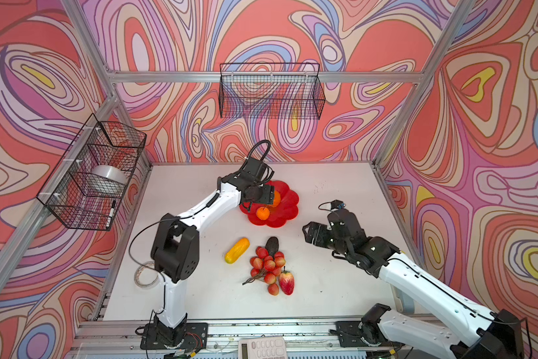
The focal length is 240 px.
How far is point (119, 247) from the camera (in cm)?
98.9
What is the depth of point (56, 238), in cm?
69.5
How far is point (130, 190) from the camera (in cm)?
111.6
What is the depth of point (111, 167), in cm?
76.4
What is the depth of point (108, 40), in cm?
83.6
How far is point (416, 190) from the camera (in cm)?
98.5
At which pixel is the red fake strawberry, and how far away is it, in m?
(286, 280), 0.820 m
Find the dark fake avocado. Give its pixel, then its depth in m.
(272, 245), 0.906 m
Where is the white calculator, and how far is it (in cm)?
(254, 353), 69.7 cm
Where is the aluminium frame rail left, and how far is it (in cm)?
(60, 172), 68.7 cm
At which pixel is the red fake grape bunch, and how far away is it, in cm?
(265, 267), 81.1 cm
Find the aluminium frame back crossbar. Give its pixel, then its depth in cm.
(111, 76), 90.7 cm
